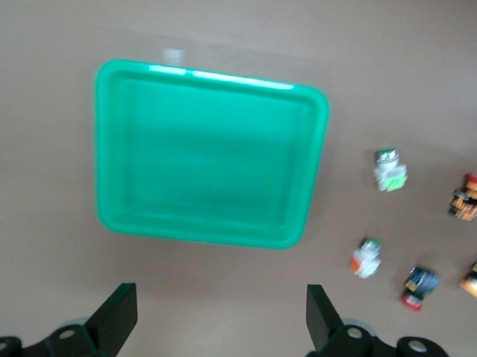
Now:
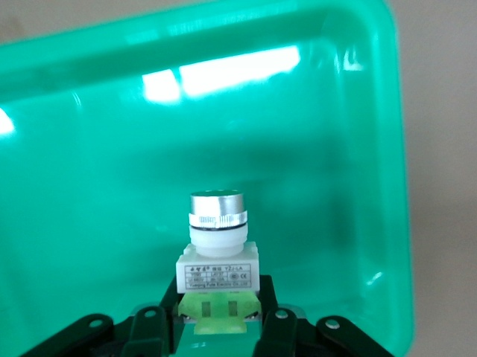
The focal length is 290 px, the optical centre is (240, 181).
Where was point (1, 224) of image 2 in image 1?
[131, 130]
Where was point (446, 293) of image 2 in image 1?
[322, 218]
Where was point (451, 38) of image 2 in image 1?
[349, 111]
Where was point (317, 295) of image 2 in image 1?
[267, 204]
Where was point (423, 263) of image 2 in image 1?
[316, 202]
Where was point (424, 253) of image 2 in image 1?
[317, 197]
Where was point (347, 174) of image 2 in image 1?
[296, 153]
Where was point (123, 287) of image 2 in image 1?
[179, 177]
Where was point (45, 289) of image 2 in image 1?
[139, 168]
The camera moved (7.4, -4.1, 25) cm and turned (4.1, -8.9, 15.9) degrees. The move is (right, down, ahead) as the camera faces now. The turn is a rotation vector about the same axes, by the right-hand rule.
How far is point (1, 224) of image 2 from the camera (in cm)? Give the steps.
In image 1: (131, 130)
Lens distortion: small
With the camera's turn undone = (131, 130) rotated by (-4.1, 8.9, -15.9) degrees = (174, 177)
Parallax in x = 174 - 1 = 173 px
Pixels from centre = 174 - 240 = -66 px
Depth = (focal length * move right - pixels from centre * move ahead) / parallax = (290 * 7.4 - (-66) * 25) / 173 = (2146 - (-1650)) / 173 = 3796 / 173 = 21.9 cm
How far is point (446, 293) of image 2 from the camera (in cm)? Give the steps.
In image 1: (322, 218)
Lens distortion: small
With the camera's turn undone = (322, 218) rotated by (-4.1, 8.9, -15.9) degrees = (384, 210)
Parallax in y = 210 - 293 = -83 px
Pixels from centre = 210 - 181 = 29 px
Depth = (focal length * move down - pixels from centre * move ahead) / parallax = (290 * (-4.1) - 29 * 25) / (-83) = (-1189 - 725) / (-83) = -1914 / (-83) = 23.1 cm
